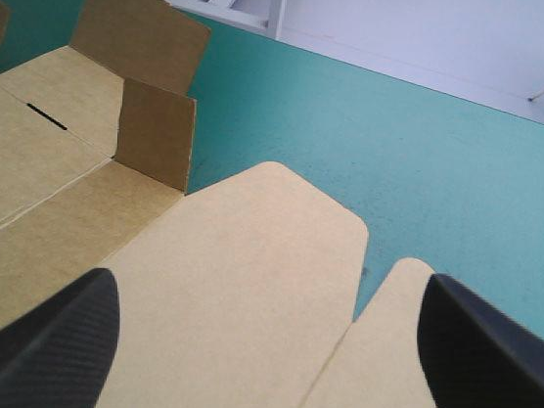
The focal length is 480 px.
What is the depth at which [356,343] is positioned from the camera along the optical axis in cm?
38.7

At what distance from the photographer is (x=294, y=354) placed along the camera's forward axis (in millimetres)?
372

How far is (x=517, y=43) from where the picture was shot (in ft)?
8.125

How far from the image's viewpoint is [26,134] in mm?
475

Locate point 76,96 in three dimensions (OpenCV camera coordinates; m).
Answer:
(-0.216, -0.119, 0.529)

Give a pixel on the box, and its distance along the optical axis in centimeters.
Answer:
(226, 289), 39.7 centimeters

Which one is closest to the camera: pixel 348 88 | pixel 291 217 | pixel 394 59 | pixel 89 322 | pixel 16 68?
pixel 89 322

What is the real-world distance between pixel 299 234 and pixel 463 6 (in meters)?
2.718

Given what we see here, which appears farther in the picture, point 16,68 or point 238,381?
point 16,68

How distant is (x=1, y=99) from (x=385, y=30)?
214.9cm

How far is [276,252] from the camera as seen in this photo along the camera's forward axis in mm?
431

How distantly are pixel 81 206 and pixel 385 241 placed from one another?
0.919 feet

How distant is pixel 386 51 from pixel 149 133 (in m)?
1.977

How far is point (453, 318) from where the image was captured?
0.345 feet

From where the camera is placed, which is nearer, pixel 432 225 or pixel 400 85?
pixel 432 225

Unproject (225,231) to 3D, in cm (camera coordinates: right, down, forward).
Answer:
(-4.2, 2.5, 43.7)

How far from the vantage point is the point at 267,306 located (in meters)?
0.394

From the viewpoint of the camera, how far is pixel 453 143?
1.961 feet
